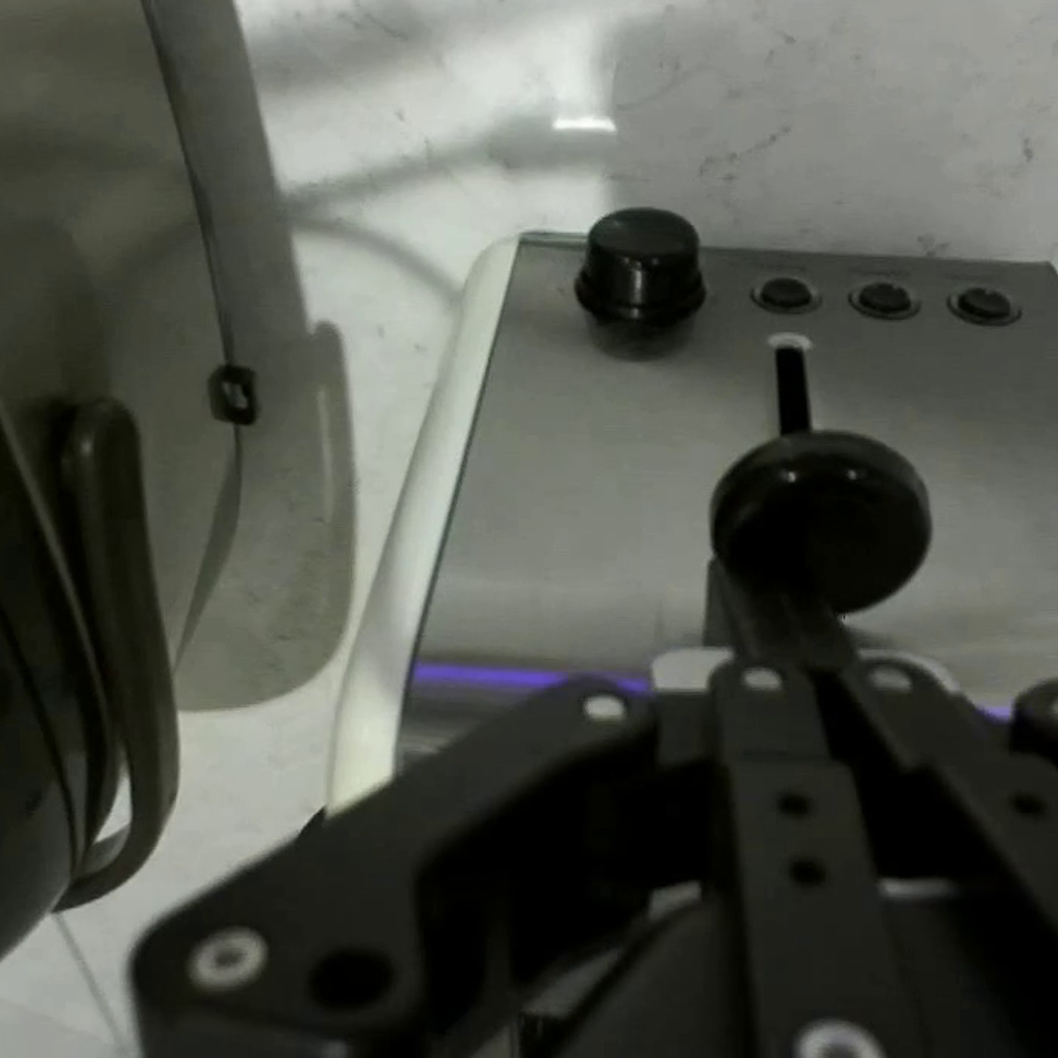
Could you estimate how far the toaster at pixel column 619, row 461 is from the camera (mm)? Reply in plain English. The toaster at pixel column 619, row 461 is at a depth of 217 mm.
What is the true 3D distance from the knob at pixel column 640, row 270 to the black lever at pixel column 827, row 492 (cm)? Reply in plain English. Taking depth into account, the knob at pixel column 640, row 270 and the black lever at pixel column 827, row 492 are 9.9 cm apart.
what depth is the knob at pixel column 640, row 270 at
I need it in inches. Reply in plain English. In camera coordinates, the knob at pixel column 640, row 270 has a depth of 9.6 in.
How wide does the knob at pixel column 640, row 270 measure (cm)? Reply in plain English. The physical width of the knob at pixel column 640, row 270 comes out to 2.7 cm.
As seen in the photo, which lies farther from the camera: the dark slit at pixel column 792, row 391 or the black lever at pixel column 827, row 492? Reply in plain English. Of the two, the dark slit at pixel column 792, row 391 and the black lever at pixel column 827, row 492, the farther is the dark slit.
